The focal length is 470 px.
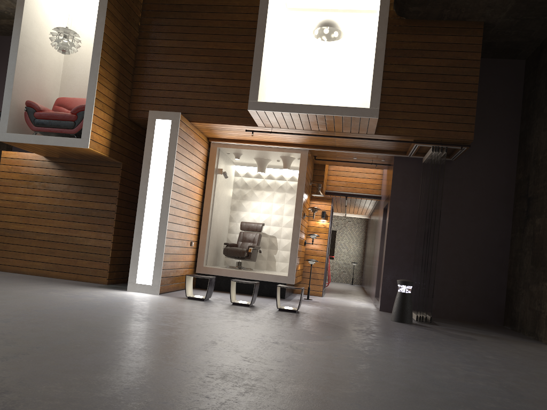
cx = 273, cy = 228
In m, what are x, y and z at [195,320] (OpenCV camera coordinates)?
(-0.94, 1.10, 5.67)

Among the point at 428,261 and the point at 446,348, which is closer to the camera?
the point at 446,348

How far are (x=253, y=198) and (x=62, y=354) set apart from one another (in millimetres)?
7993

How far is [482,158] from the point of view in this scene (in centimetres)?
904

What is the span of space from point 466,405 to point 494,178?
22.1 ft

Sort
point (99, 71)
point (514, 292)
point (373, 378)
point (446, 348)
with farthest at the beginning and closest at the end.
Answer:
point (514, 292)
point (99, 71)
point (446, 348)
point (373, 378)

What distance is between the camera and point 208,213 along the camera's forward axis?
9.62 meters

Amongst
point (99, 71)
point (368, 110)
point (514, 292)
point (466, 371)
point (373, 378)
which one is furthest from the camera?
point (514, 292)

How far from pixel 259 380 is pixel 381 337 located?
9.65 ft

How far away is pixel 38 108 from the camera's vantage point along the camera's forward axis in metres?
7.80

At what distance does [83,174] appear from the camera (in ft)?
28.6

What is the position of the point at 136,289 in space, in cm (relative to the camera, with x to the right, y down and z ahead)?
(-229, 102, 790)

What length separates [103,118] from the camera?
7.83 metres

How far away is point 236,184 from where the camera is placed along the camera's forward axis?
11.3 metres

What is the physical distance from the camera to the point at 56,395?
2.61 metres

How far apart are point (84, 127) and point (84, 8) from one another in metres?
3.01

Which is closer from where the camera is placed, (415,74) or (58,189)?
(415,74)

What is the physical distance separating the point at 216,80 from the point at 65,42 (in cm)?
253

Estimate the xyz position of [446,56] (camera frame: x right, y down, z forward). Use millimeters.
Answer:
(2886, -2871, 7877)

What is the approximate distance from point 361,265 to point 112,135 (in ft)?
40.8

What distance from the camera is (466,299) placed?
29.3ft

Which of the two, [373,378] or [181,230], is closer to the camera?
[373,378]

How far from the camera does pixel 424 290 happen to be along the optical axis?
7908 millimetres
